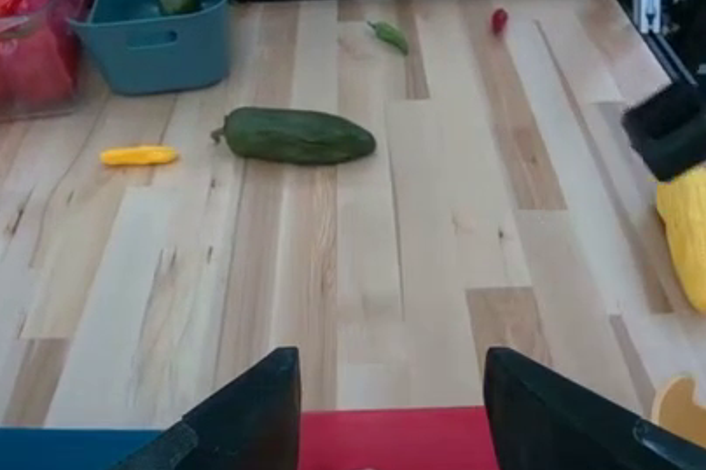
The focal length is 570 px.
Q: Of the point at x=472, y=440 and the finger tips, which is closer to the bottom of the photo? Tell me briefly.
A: The point at x=472, y=440 is nearer the bottom of the photo than the finger tips.
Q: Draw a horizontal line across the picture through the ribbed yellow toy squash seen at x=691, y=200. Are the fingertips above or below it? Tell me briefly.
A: In the picture, the fingertips are below the ribbed yellow toy squash seen at x=691, y=200.
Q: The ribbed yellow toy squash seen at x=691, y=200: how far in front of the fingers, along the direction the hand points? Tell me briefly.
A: 0.29 m.
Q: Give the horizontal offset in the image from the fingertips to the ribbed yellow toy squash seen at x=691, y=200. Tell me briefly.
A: Close to 0.23 m right.
